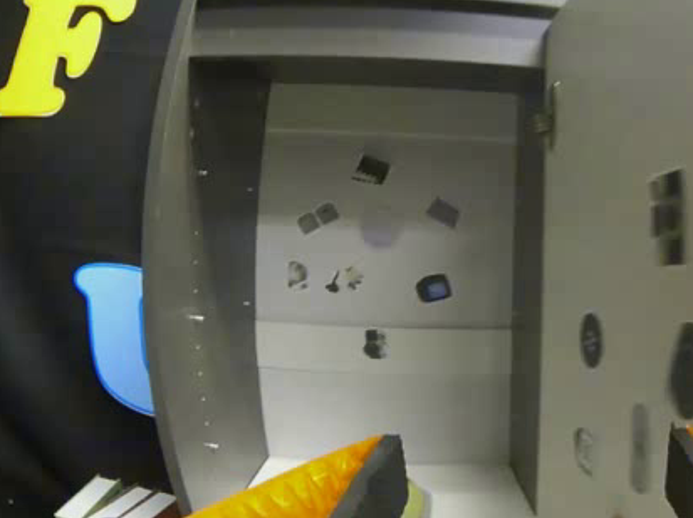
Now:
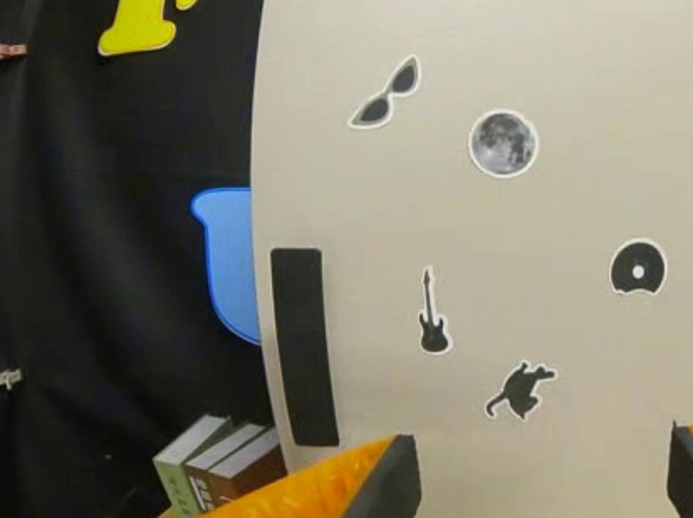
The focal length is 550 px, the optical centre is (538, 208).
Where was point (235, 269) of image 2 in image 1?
[117, 342]
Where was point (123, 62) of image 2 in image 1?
[14, 125]
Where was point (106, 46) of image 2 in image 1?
out of view
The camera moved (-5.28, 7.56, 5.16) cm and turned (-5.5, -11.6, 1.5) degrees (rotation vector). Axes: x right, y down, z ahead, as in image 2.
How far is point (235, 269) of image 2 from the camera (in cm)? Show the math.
Same point in image 1: (117, 342)
Lens distortion: too large to triangulate
Estimated depth ≈ 68.3 cm
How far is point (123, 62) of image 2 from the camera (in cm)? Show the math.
Same point in image 1: (14, 125)
Lens distortion: too large to triangulate
Estimated depth ≈ 70.2 cm
